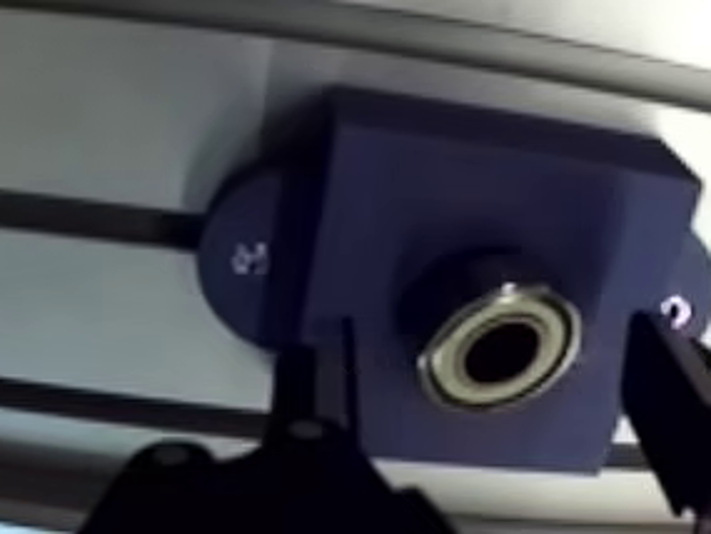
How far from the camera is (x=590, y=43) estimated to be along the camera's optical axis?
0.632ft

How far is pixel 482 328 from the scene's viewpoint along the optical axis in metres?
0.18

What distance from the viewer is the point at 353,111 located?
7.10 inches

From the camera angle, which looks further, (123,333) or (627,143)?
(123,333)

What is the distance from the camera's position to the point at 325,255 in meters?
0.18

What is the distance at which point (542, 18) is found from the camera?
18.9 cm

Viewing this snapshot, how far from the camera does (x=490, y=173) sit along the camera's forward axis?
0.18 m

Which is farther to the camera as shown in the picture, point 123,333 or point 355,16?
point 123,333

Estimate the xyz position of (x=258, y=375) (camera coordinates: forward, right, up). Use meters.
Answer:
(0.224, -0.023, -0.026)

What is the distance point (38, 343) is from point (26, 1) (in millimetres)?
80

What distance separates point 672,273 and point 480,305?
4.4cm

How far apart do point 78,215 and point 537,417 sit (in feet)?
0.36

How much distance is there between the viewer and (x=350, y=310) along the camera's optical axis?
189 millimetres

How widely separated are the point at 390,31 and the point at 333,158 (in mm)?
36

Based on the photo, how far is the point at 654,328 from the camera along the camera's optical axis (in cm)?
16.5

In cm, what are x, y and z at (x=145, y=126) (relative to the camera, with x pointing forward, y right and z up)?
(19.4, -4.3, 2.9)

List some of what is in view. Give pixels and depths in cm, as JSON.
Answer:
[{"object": "bearing", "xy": [502, 348], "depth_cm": 18.8}, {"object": "slotted table", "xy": [23, 76], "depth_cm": 18.7}, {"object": "dark blue housing", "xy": [485, 213], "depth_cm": 18.2}]
